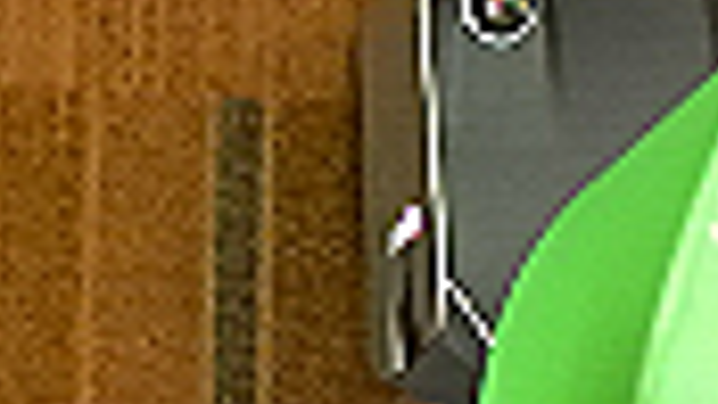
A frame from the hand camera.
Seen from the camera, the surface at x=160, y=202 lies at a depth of 76.6 cm.
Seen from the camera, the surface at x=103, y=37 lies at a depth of 76.6 cm.
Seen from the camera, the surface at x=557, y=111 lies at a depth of 55.2 cm.
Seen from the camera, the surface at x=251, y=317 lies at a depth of 77.4 cm.
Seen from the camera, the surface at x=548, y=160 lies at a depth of 54.5 cm.
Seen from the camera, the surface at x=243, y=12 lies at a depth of 78.8 cm.
